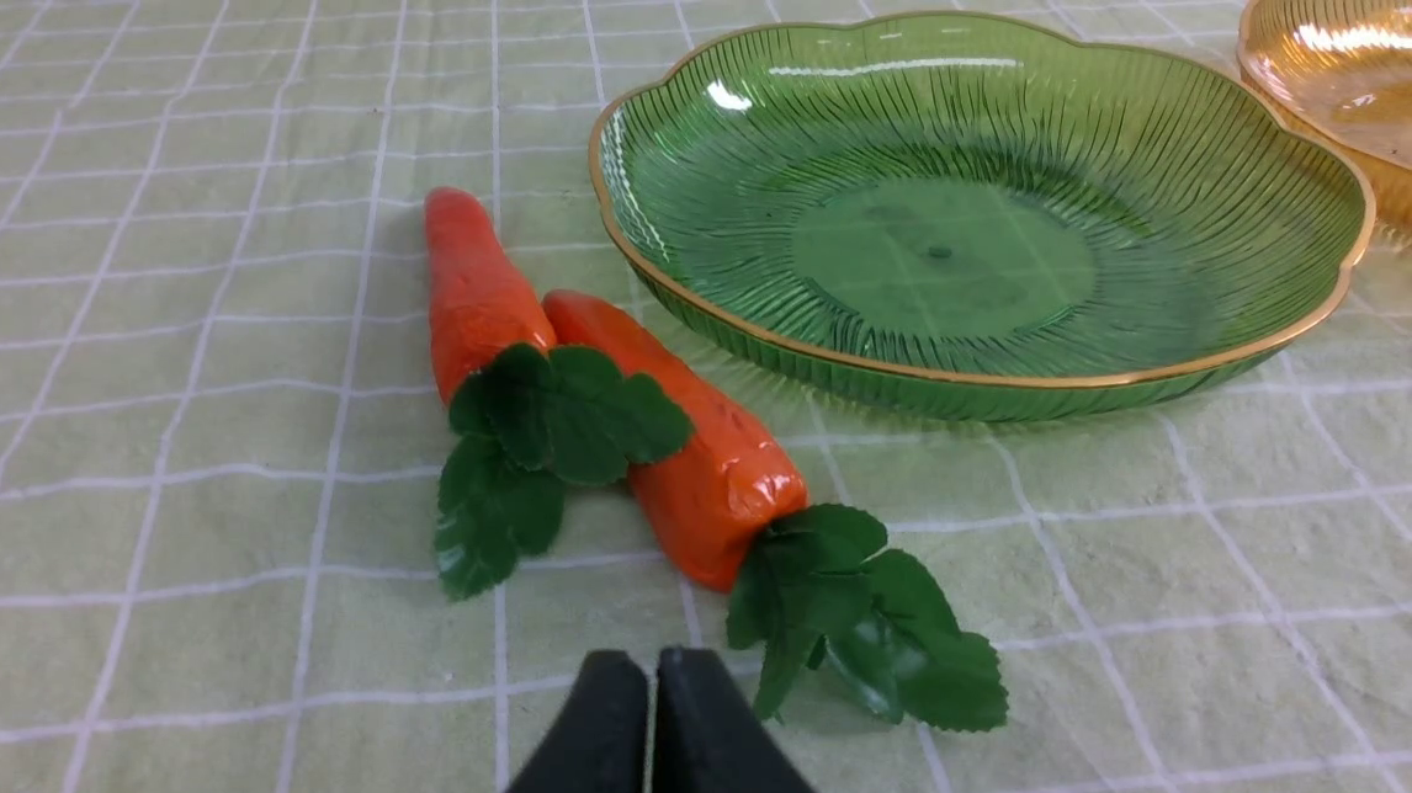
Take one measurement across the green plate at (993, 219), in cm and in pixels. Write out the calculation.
Actual size ≈ 23.2 cm
Edge pixels: (592, 141), (1345, 292)
Size in the image = √((1345 - 592)² + (292 - 141)²) = 768 px
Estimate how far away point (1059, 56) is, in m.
0.44
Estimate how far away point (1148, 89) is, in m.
0.42
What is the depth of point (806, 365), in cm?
31.1
